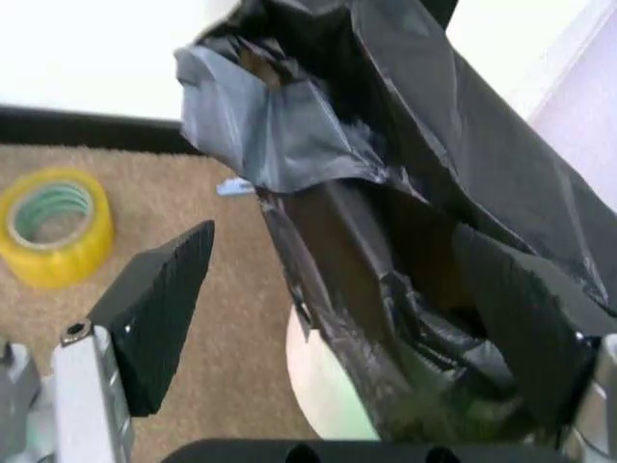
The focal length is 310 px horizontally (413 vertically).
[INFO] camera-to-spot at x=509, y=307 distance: 9.6 cm
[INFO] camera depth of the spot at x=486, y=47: 54.2 cm
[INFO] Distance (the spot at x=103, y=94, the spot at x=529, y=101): 78.8 cm
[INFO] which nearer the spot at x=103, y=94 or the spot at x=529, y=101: the spot at x=103, y=94
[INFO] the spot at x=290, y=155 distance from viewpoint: 21.2 cm
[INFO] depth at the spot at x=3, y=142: 45.4 cm
